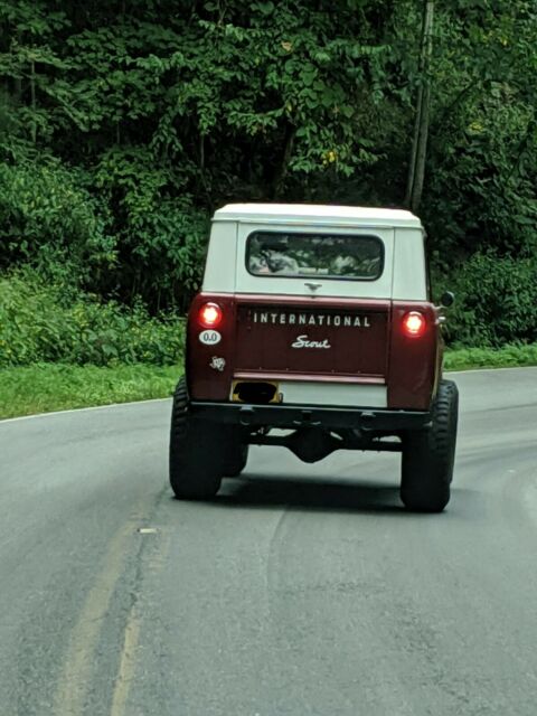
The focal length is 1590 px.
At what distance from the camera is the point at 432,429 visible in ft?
41.9

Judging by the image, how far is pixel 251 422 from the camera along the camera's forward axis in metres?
12.5

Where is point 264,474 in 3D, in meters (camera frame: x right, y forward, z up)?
(-0.04, 15.36, -1.13)

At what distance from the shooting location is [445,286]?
35.5 meters

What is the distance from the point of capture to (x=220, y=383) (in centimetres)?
1255

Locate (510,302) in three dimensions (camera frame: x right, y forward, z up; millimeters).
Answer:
(5473, 35906, 1251)

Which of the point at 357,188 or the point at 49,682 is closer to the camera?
the point at 49,682

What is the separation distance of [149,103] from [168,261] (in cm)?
320

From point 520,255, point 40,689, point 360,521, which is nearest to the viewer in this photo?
point 40,689

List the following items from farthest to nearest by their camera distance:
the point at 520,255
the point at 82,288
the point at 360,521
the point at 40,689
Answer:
the point at 520,255
the point at 82,288
the point at 360,521
the point at 40,689

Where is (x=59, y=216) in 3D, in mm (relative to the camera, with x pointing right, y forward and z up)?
(-3974, 30266, 2695)

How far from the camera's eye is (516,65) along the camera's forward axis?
1372 inches

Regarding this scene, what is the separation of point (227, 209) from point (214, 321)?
1.12 meters

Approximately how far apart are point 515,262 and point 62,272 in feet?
40.6

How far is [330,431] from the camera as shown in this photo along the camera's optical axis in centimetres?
1303

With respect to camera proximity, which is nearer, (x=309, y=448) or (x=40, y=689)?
(x=40, y=689)

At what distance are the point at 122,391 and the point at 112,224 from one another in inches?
391

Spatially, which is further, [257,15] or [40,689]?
[257,15]

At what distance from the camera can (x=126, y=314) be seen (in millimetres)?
30578

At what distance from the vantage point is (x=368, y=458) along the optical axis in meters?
17.1

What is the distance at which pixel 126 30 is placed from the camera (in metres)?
32.7

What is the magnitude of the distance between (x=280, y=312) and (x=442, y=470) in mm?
1833

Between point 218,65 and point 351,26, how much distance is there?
10.8 ft
